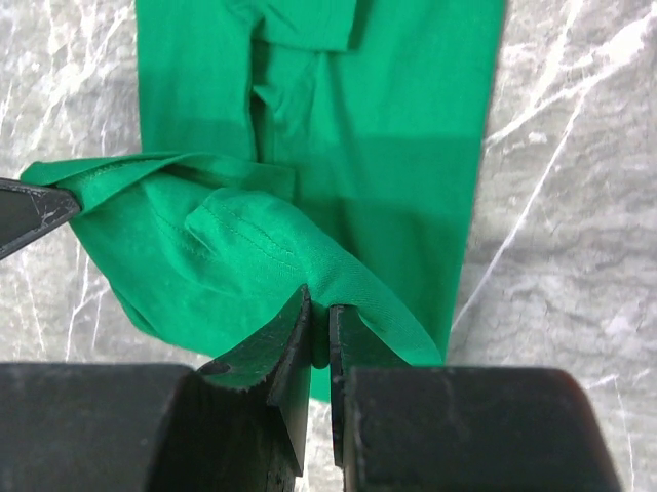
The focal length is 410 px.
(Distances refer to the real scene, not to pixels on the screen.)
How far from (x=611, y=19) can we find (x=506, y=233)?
11.0cm

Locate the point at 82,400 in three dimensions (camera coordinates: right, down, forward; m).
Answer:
(-0.020, 0.013, 0.032)

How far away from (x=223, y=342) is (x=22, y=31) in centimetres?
31.2

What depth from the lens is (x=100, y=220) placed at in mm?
225

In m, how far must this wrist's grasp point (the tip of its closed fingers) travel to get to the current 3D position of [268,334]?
0.055

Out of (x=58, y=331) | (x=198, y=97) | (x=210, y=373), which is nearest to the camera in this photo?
(x=210, y=373)

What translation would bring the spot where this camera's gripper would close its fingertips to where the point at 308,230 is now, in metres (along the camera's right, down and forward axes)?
(-0.007, -0.024, 0.021)

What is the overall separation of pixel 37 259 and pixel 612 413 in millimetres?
463

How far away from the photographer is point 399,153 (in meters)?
0.226

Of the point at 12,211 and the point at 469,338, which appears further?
the point at 469,338

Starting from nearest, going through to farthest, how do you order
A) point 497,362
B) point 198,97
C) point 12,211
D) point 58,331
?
1. point 12,211
2. point 497,362
3. point 198,97
4. point 58,331

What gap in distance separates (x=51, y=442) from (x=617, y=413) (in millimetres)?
267

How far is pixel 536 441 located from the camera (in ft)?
0.098

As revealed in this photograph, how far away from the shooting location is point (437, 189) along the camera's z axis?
22.3cm

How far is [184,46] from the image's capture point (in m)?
0.265

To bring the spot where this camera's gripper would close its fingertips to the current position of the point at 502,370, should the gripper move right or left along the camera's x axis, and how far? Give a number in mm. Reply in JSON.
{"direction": "right", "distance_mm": 19}

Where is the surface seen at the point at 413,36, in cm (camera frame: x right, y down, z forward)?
(4.1, -11.0, 21.2)

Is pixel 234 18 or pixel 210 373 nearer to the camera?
pixel 210 373

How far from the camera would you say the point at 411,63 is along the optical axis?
21.6 centimetres

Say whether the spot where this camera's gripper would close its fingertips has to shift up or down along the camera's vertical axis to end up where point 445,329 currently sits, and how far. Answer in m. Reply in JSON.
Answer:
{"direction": "down", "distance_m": 0.032}

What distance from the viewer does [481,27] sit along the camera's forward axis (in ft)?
0.663

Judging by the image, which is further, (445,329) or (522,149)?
(445,329)

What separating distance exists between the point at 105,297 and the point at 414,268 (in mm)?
273

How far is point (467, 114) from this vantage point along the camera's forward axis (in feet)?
0.691

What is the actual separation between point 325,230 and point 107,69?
214 millimetres

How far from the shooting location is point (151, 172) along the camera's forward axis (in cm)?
20.6

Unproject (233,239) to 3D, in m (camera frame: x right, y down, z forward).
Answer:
(-0.045, -0.002, 0.175)
